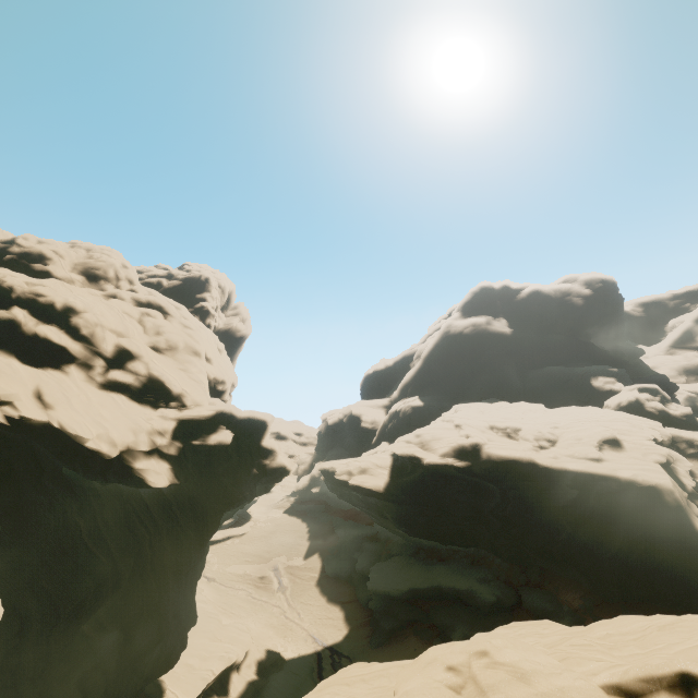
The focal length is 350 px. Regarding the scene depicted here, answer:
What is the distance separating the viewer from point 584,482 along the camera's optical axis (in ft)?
93.4

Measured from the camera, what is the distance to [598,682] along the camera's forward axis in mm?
7816

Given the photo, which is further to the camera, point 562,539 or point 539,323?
point 539,323

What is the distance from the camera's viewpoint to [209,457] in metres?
25.8

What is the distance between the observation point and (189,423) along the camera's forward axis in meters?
26.9

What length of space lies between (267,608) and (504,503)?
99.5 feet

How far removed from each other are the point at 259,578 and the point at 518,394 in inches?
1942

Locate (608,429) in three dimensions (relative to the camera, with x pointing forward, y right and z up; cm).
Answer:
(3359, 2493, -772)

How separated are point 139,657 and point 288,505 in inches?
1888

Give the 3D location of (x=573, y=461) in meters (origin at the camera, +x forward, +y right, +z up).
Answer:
(30.22, 19.41, -9.77)

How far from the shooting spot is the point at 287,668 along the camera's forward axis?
31.8m

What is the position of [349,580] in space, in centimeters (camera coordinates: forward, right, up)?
(4409, 7, -2928)

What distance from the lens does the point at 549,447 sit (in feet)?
109

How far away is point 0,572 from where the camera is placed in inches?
680

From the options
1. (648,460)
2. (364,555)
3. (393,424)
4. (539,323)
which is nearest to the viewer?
(648,460)

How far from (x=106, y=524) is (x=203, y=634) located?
1769 cm

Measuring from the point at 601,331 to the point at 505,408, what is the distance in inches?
1479

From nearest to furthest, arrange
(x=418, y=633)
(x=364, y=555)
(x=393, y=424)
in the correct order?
(x=418, y=633) < (x=364, y=555) < (x=393, y=424)

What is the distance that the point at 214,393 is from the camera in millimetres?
37812

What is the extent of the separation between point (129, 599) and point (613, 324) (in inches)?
3377

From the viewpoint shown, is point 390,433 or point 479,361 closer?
point 390,433

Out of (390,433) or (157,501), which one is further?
(390,433)

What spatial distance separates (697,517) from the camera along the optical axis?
84.4 ft
